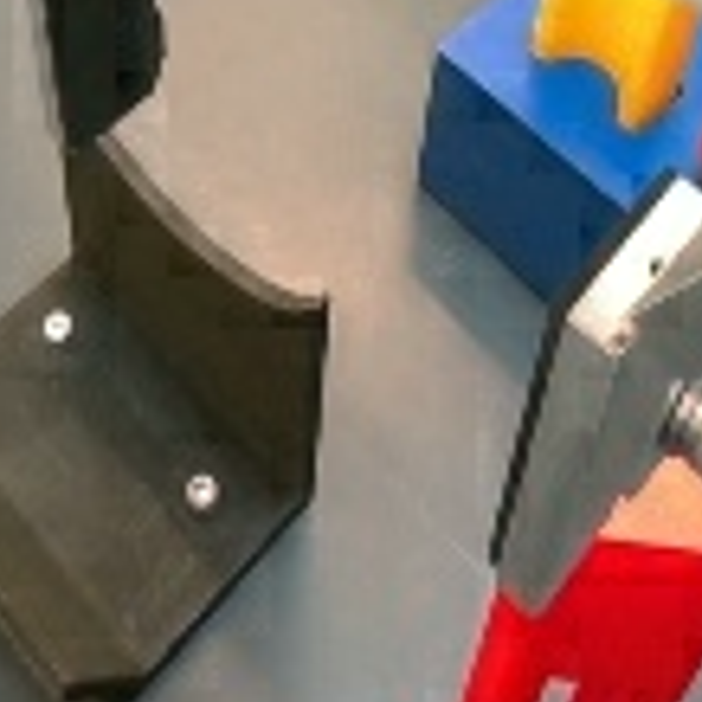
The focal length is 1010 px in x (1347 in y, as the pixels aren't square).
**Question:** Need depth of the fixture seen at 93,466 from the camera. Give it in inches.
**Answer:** ~13.0 in

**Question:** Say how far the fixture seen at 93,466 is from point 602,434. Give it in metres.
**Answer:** ~0.239 m

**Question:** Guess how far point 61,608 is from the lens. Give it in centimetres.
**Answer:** ~28.9 cm

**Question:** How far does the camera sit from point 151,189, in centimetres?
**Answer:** ~32.6 cm

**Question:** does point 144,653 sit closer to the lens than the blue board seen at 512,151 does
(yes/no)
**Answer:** yes

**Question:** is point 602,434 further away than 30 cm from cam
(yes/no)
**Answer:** no

